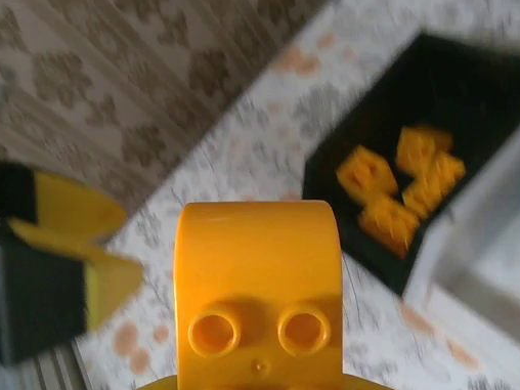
The orange lego near 365,176 measures 4.1 centimeters across.
